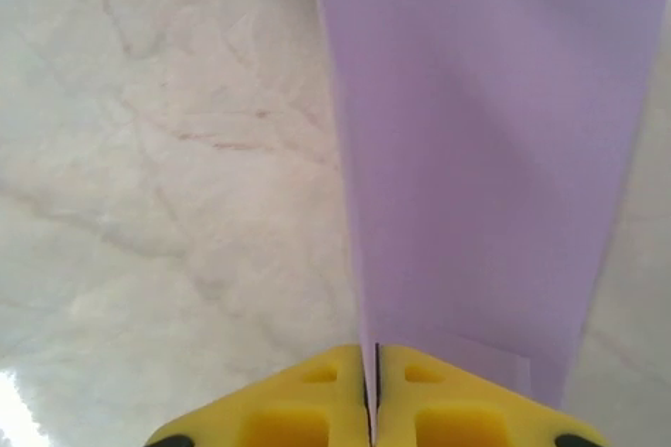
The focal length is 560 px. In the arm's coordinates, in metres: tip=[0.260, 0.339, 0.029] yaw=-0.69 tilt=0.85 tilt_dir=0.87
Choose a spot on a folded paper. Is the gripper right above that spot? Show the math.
Folded paper: at (486, 139)
Spot straight below the gripper: (372, 380)
Error right in the image ~ 0.026 m
Error up in the image ~ 0.051 m
Image right, in the arm's axes = (cos(yaw), sin(yaw)) = (cos(-0.69), sin(-0.69)) = (0.771, -0.637)
Image up, in the arm's axes = (-sin(yaw), cos(yaw)) = (0.637, 0.771)
Move = error right * image right + error up * image up = 0.026 * (0.771, -0.637) + 0.051 * (0.637, 0.771) = (0.053, 0.023) m
Target = tip + move = (0.260, 0.339) + (0.053, 0.023) = (0.313, 0.362) m
Length of the move = sqrt(0.053**2 + 0.023**2) = 0.058 m
Lined up (within 0.02 m)? 0.058 >= 0.02, so no
